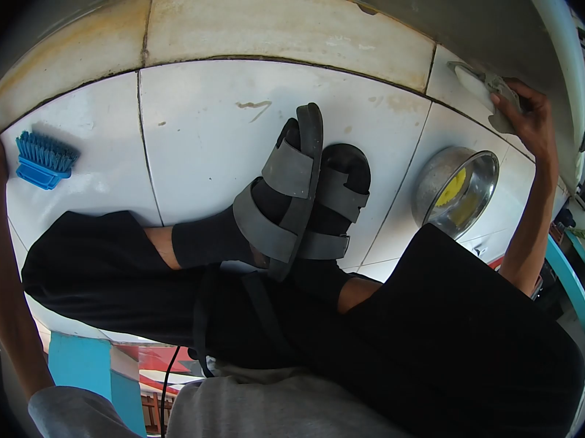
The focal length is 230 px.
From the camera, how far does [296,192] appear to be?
21.3cm

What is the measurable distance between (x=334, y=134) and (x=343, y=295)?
0.210m

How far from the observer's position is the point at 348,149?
27.8 centimetres

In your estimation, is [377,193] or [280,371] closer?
[280,371]

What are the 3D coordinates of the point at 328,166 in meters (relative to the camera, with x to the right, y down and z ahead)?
(0.047, -0.069, 0.287)

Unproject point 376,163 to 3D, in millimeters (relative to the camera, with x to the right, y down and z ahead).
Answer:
(130, -87, 327)

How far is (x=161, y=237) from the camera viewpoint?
270 mm

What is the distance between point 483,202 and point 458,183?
108 millimetres

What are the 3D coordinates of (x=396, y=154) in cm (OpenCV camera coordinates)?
(16.6, -10.6, 32.5)

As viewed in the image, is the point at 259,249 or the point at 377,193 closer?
the point at 259,249

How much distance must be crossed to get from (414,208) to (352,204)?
0.155 meters

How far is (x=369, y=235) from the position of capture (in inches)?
18.18

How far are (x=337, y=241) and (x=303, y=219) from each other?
0.107m

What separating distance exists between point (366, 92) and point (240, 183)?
20.4cm

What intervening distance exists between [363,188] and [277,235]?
0.155 m

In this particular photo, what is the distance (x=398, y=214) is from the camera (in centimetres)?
41.2

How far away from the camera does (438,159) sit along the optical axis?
30.8cm

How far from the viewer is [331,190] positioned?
0.286 meters

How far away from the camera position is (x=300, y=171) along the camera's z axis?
0.199m

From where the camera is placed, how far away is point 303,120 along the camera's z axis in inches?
7.00
